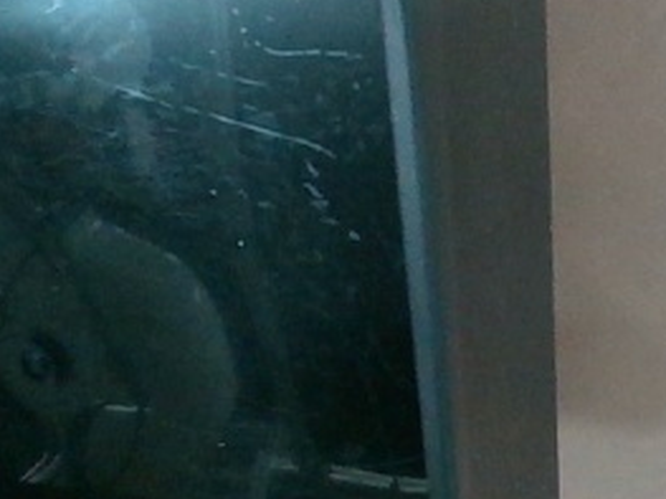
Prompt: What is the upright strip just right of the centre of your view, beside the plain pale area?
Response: A dark grey frame or edge

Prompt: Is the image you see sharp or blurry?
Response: Blurry and grainy

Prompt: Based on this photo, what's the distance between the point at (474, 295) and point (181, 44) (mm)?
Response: approx. 127 millimetres

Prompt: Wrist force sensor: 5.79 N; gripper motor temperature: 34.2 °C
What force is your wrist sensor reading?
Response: My wrist force sensor reads 5.79 N.

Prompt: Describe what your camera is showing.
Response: A dark, glossy, scratched surface with a faint rounded shape in it fills the left side, bordered by a grey frame, with a plain pinkish-beige area on the right.

